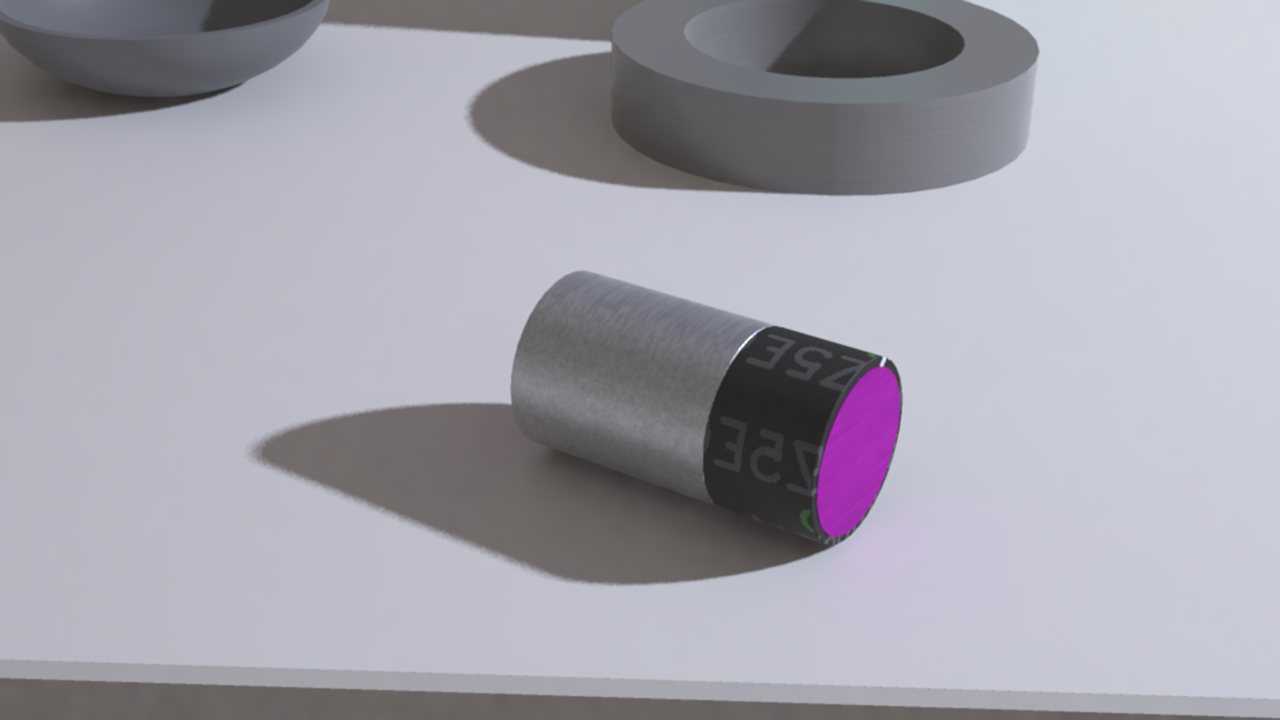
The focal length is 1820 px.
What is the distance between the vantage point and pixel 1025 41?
0.491 meters

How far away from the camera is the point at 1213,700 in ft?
0.894

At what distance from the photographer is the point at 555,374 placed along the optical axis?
315mm

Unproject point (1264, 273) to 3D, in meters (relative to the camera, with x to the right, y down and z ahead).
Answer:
(0.143, -0.020, 0.414)

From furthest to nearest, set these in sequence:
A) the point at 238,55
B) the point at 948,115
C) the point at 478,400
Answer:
1. the point at 238,55
2. the point at 948,115
3. the point at 478,400

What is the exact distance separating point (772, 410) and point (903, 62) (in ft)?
0.836

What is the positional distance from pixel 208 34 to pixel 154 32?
0.253 ft

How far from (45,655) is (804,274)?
0.640 ft

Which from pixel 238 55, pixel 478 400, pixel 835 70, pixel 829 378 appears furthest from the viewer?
pixel 835 70

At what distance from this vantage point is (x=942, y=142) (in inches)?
17.83

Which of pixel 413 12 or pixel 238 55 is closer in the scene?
pixel 238 55

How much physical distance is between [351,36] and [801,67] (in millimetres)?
142

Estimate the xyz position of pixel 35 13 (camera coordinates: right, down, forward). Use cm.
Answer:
(-17.6, -10.1, 53.0)

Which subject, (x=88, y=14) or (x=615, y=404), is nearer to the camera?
(x=615, y=404)

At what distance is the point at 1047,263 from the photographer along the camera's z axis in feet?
1.369

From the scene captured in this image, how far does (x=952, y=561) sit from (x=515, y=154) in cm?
20.9

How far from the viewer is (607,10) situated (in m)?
0.597

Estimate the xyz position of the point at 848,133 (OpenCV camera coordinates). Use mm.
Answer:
(51, -56, 445)

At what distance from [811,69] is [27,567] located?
307 millimetres

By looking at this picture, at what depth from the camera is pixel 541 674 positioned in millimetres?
275

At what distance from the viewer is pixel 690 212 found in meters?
0.441

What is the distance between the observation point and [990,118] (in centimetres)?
46.0

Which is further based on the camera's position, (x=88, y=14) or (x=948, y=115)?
(x=88, y=14)
